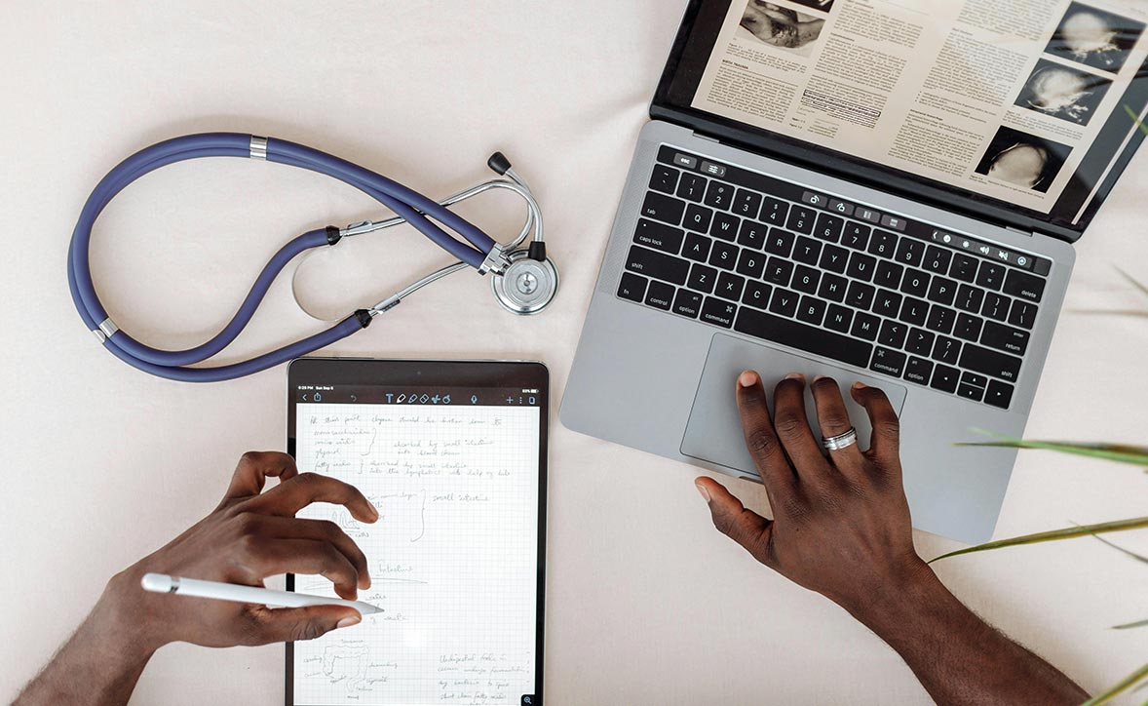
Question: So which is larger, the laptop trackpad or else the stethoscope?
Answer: The stethoscope is larger.

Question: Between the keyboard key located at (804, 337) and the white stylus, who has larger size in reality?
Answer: The white stylus is bigger in reality.

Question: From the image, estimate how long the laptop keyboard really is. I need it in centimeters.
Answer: Maybe 28.6 centimeters.

